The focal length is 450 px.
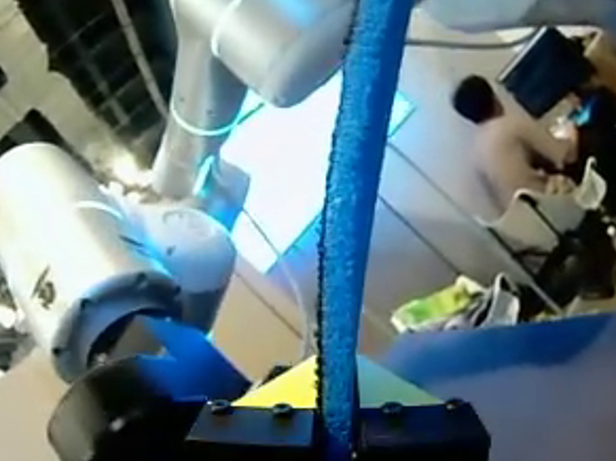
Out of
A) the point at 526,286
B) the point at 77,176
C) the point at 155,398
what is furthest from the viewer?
the point at 526,286

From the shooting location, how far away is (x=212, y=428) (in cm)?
8.2

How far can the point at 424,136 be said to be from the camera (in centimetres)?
200.5

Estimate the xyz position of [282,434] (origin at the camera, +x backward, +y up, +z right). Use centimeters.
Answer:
(-7.9, -3.9, -0.5)

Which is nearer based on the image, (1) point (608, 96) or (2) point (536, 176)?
(2) point (536, 176)

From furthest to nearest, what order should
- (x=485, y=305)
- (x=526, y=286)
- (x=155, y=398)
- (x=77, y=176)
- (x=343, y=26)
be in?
1. (x=526, y=286)
2. (x=485, y=305)
3. (x=343, y=26)
4. (x=77, y=176)
5. (x=155, y=398)

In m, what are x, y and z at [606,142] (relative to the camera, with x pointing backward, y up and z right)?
(-1.820, 0.405, 1.466)

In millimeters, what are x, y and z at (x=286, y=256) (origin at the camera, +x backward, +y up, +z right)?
(-2157, -128, -102)

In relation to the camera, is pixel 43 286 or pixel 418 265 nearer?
pixel 43 286

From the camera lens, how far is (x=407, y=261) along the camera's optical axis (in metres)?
2.157

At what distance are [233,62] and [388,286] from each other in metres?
1.887

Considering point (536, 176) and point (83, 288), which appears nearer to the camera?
point (83, 288)

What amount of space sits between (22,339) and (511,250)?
21.088ft

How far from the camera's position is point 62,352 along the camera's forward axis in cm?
21.1

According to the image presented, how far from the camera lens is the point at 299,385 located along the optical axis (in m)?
0.102

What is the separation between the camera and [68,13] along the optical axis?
12.426ft

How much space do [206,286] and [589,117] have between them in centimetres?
219.7

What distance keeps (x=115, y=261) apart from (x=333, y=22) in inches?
10.83

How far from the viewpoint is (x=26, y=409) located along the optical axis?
6.909 feet

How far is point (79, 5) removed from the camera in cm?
381.9

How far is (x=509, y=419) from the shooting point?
0.398 m

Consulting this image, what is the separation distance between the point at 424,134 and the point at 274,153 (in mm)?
704

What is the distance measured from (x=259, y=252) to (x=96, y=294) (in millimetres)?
1915
